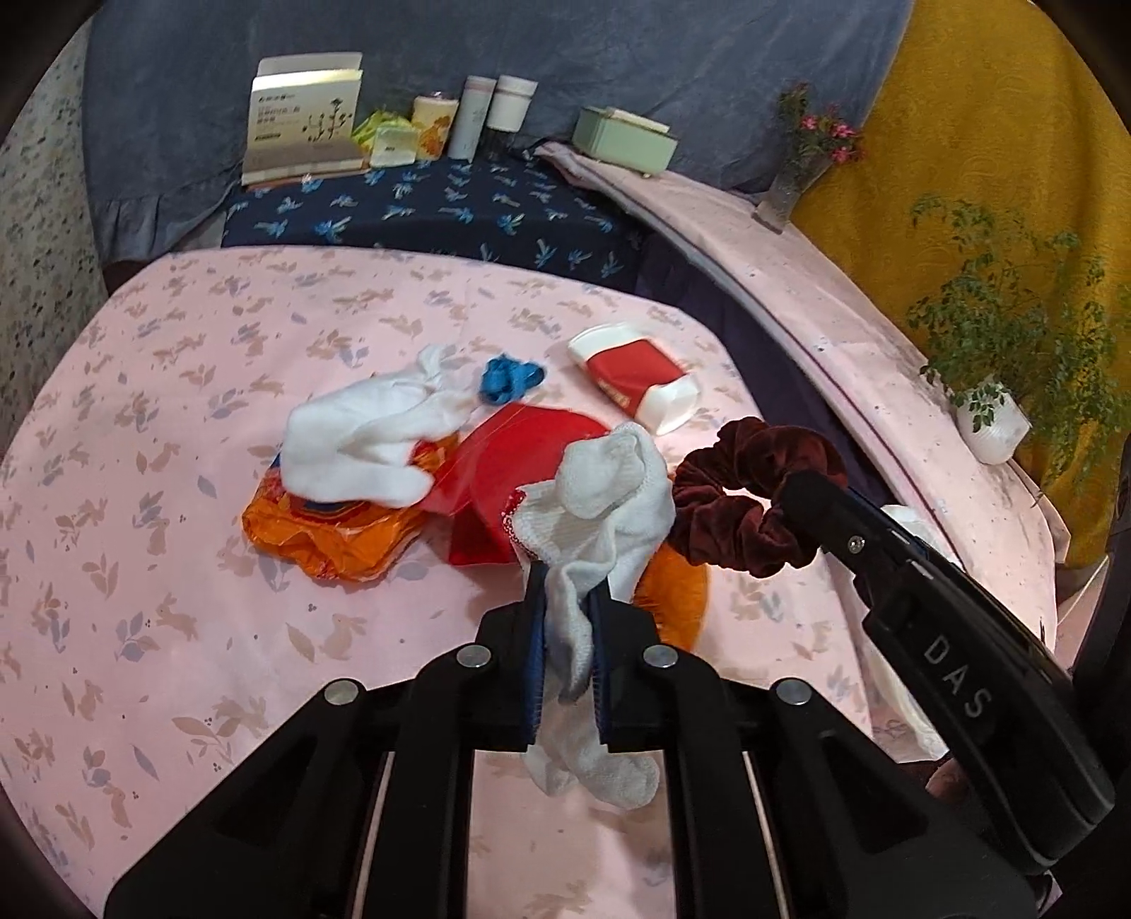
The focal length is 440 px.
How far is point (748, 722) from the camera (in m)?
0.064
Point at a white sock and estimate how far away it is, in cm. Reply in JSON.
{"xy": [607, 495], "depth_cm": 12.4}
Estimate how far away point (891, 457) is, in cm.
40.1
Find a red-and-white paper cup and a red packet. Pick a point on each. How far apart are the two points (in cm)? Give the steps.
Red-and-white paper cup: at (636, 374), depth ≈ 29.6 cm
Red packet: at (510, 466), depth ≈ 19.3 cm
Difference in the image plane ≈ 9.6 cm
Depth difference = 29.6 - 19.3 = 10.3 cm
Straight-line distance = sqrt(difference in the image plane^2 + depth difference^2) = sqrt(9.6^2 + 10.3^2) = 14.1 cm
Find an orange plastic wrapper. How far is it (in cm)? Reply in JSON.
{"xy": [331, 531], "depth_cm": 17.2}
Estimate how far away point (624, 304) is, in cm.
42.9
